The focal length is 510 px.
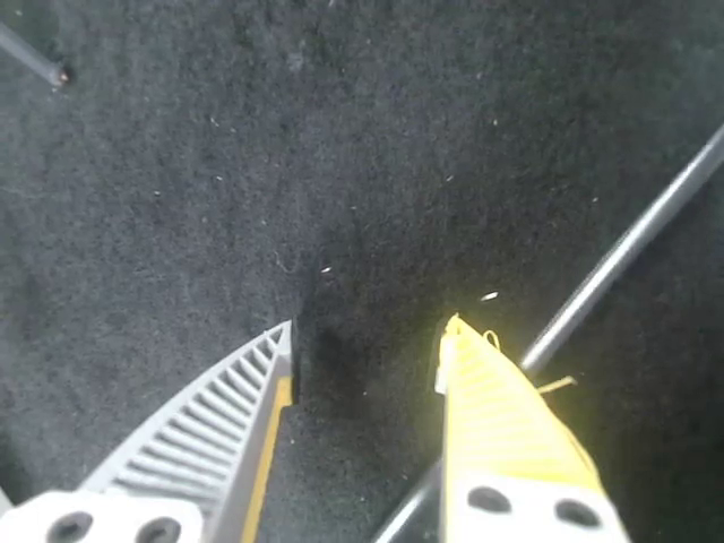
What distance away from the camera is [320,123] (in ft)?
0.40

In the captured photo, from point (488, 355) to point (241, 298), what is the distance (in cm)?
6.1

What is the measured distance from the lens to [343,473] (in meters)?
0.13

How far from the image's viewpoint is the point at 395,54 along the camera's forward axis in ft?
0.40

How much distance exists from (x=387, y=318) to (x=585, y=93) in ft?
0.23

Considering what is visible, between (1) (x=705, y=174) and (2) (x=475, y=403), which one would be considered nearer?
(2) (x=475, y=403)

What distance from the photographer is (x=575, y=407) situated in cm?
12.7

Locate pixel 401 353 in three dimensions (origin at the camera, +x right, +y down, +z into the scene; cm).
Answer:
(1.3, 2.2, 12.8)

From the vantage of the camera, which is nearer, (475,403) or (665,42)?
(475,403)

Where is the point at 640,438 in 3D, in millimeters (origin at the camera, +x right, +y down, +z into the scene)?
(71, 43, 126)

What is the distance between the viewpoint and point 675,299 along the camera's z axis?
4.83 inches

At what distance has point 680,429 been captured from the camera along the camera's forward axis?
0.412 feet

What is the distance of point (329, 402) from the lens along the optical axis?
13.0 centimetres

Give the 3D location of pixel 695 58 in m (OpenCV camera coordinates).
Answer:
(0.079, -0.047, 0.117)

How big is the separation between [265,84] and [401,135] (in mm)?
34

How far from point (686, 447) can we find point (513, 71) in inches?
3.93

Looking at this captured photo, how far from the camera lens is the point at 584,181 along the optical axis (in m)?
0.12

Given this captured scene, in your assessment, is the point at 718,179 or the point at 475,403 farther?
the point at 718,179

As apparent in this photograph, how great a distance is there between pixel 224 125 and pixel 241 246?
2.9 cm

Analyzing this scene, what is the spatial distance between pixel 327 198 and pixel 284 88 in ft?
0.09

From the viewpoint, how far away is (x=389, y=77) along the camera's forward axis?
12.1cm
